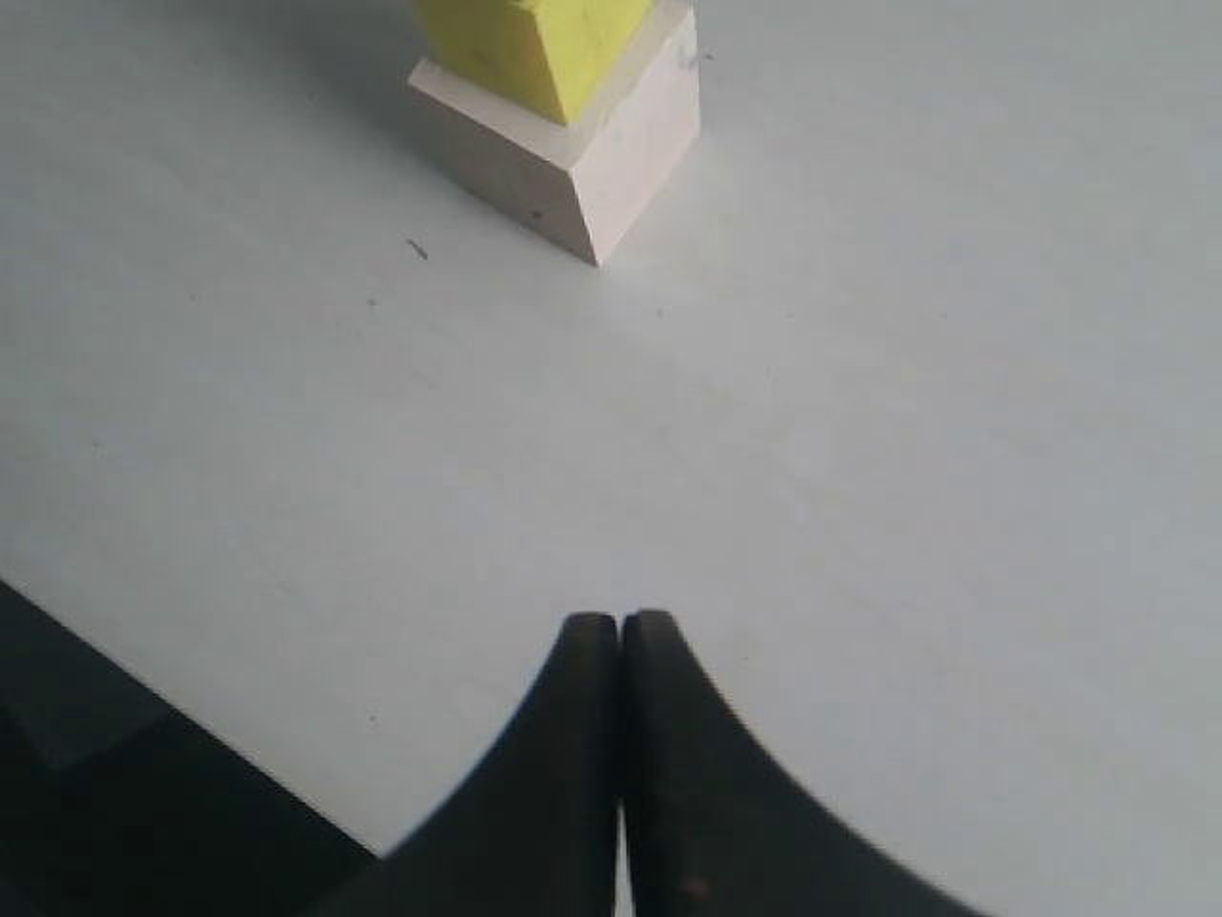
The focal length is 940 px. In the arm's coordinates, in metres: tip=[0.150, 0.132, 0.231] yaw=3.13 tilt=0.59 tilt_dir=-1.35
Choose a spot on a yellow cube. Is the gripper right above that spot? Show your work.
Yellow cube: pixel (537, 52)
Going straight down, the gripper lands at: (697, 649)
Error right in the image ≈ -0.047 m
Error up in the image ≈ 0.189 m
Image right, in the arm's axes = (cos(yaw), sin(yaw)) = (cos(3.13), sin(3.13)) = (-1.000, 0.012)
Image up, in the arm's axes = (-sin(yaw), cos(yaw)) = (-0.012, -1.000)
Move = error right × image right + error up × image up = -0.047 × (-1.000, 0.012) + 0.189 × (-0.012, -1.000) = (0.045, -0.190) m
New position = tip + move = (0.150, 0.132) + (0.045, -0.190) = (0.195, -0.058) m
Distance to move = √(0.045² + (-0.190)²) = 0.195 m
Lined up (within 0.02 m)? 0.195 ≥ 0.02, so no
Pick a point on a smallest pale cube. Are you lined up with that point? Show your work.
Smallest pale cube: pixel (579, 182)
Going straight down, the gripper lands at: (697, 649)
Error right in the image ≈ -0.041 m
Error up in the image ≈ 0.169 m
Image right, in the arm's axes = (cos(yaw), sin(yaw)) = (cos(3.13), sin(3.13)) = (-1.000, 0.012)
Image up, in the arm's axes = (-sin(yaw), cos(yaw)) = (-0.012, -1.000)
Move = error right × image right + error up × image up = -0.041 × (-1.000, 0.012) + 0.169 × (-0.012, -1.000) = (0.039, -0.169) m
New position = tip + move = (0.150, 0.132) + (0.039, -0.169) = (0.189, -0.037) m
Distance to move = √(0.039² + (-0.169)²) = 0.173 m
Lined up (within 0.02 m)? 0.173 ≥ 0.02, so no
